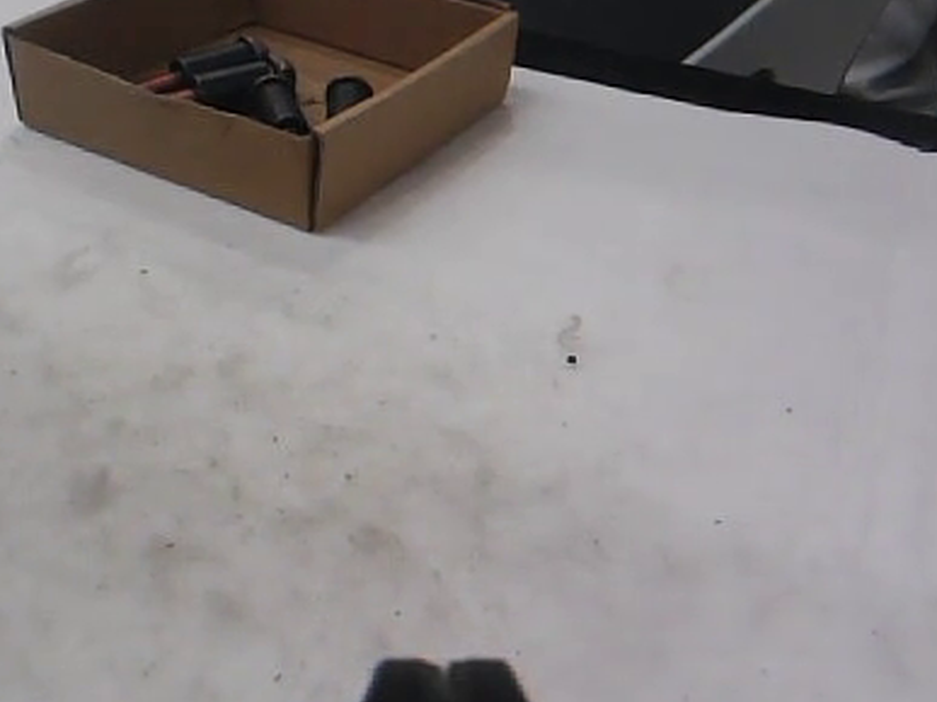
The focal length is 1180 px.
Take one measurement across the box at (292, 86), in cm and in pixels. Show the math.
Actual size ≈ 17.8 cm
Edges: (29, 17), (457, 130)
Apparent size = √((457 − 29)² + (130 − 17)²) = 443 px
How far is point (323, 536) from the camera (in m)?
0.322
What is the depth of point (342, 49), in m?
0.575
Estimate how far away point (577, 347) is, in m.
0.399
